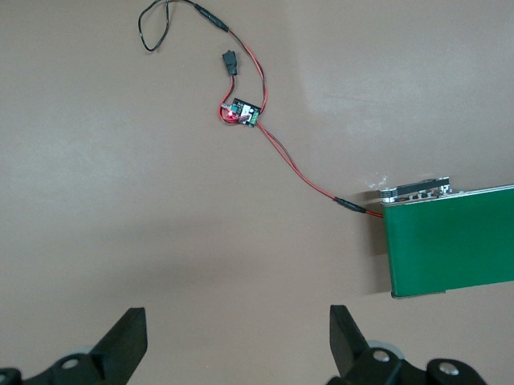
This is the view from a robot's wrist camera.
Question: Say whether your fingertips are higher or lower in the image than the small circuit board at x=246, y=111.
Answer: Lower

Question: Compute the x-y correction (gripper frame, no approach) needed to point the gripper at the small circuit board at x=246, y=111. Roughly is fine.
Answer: Left by 1 centimeter / up by 17 centimeters

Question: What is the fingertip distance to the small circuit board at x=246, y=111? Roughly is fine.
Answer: Around 42 centimeters

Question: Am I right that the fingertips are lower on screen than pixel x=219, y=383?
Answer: No

